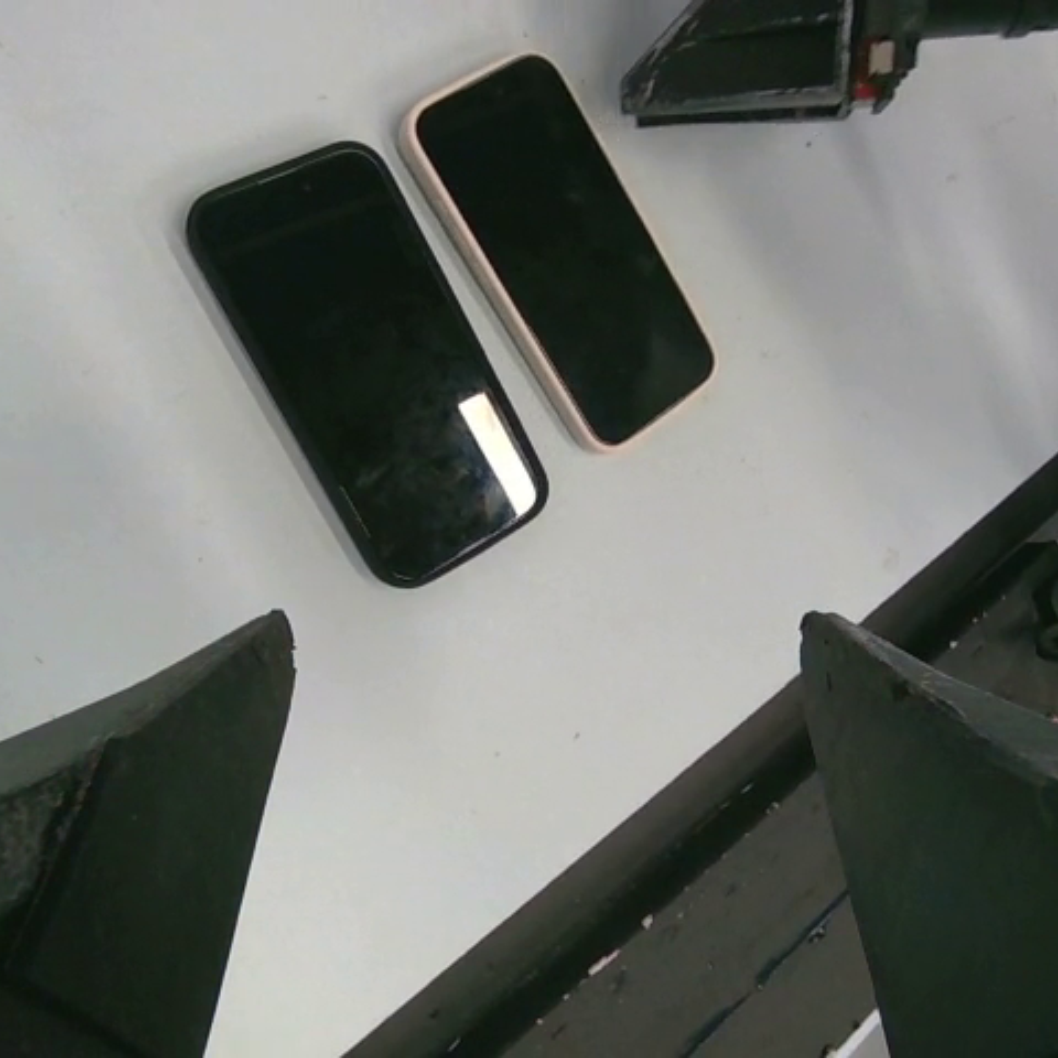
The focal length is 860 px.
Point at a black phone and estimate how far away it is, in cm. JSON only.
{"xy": [329, 285], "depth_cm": 29.9}
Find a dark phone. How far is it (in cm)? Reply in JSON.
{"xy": [519, 164], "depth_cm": 33.0}
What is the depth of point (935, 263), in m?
0.441
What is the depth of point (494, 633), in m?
0.333
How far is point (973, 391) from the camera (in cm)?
45.1
